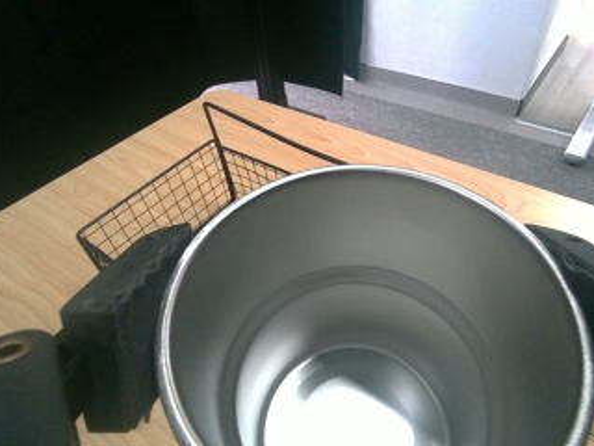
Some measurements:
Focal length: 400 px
How far are the spot at pixel (593,78) and the spot at pixel (88,411) from each other (m)? Round it.
Close to 2.42 m.
Say how far the light wooden worktop at (10,270) is from the cup at (372,307). [m] Round it.
The distance is about 0.42 m.
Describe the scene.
A shiny, empty metal container is held close to the camera between dark gripper fingers. Behind it, a black wire basket sits on a light wood-grain table. Beyond the table are a grey carpet, a pale wall and a large dark area.
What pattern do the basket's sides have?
A square wire grid
How far does the camera sit from the light wooden worktop at (10,270) (m)? Round it.
Around 0.40 m.
Does the gap between the lens and the cup at (372,307) exceed 0.056 m? (Y/N)
Y
